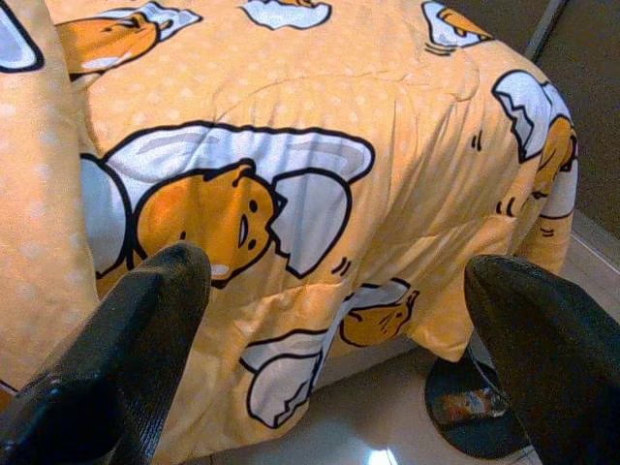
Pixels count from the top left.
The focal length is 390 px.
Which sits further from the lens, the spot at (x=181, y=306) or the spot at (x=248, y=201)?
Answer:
the spot at (x=248, y=201)
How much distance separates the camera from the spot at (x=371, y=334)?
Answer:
56.7 cm
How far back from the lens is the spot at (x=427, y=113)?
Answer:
39.5 cm
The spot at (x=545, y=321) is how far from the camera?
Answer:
7.1 cm
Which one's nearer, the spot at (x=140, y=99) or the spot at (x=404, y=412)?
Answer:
the spot at (x=140, y=99)
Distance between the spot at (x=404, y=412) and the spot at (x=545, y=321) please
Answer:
81.3 cm
